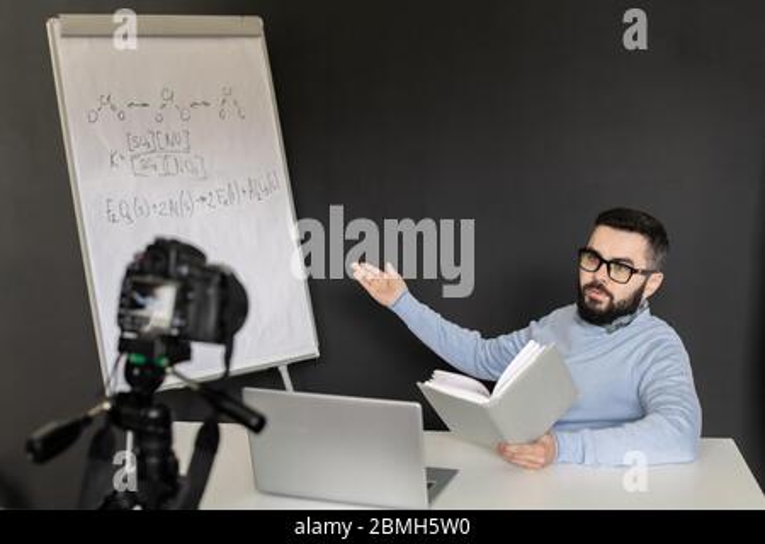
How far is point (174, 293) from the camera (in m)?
1.827
